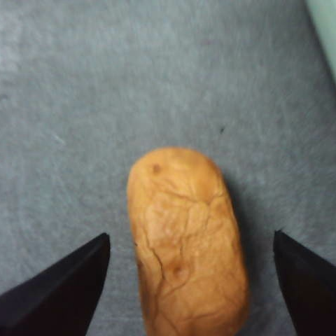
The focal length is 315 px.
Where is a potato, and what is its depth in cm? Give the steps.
Location: (187, 241)
Endpoints: (135, 250), (240, 235)
Size in pixels = √((240 − 135)² + (250 − 235)²) = 106 px
Real size ≈ 4.4 cm
Depth = focal length × real size ÷ size in pixels = 315 × 4.4 ÷ 106 = 13.1 cm
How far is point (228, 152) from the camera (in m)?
0.191
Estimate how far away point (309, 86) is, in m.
0.207
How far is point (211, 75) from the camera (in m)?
0.210
